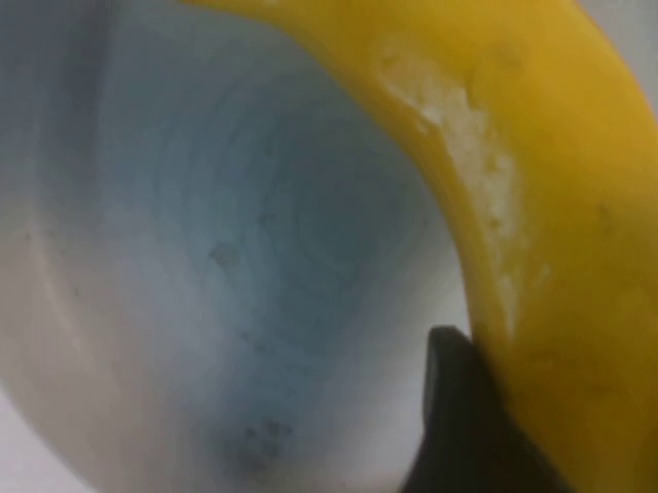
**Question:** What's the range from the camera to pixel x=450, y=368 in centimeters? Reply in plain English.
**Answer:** The camera's distance to pixel x=450, y=368 comes out to 9.7 cm.

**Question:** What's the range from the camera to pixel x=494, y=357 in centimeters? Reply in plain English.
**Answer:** The camera's distance to pixel x=494, y=357 comes out to 9.7 cm.

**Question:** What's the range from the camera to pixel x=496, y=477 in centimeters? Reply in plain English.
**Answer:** The camera's distance to pixel x=496, y=477 comes out to 6.7 cm.

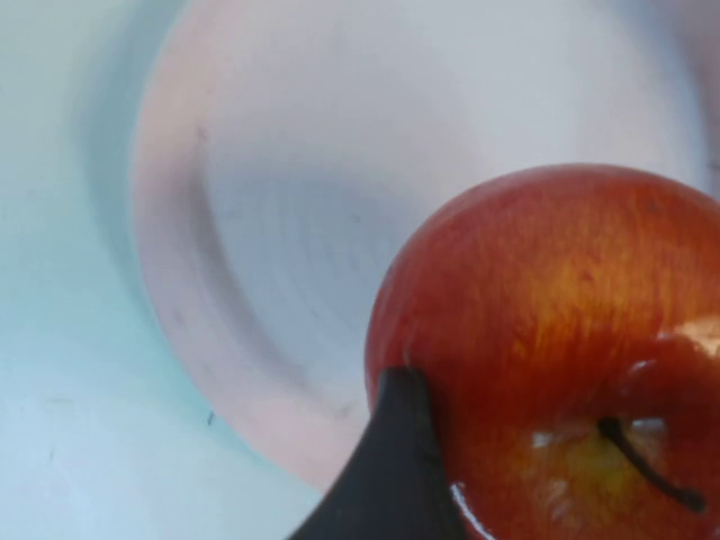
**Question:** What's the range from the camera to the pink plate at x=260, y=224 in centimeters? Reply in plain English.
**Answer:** The camera's distance to the pink plate at x=260, y=224 comes out to 21.5 cm.

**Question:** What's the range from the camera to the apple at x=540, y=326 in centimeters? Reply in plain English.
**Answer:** The camera's distance to the apple at x=540, y=326 comes out to 10.1 cm.

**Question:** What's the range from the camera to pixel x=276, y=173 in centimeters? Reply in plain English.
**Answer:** The camera's distance to pixel x=276, y=173 comes out to 20.9 cm.

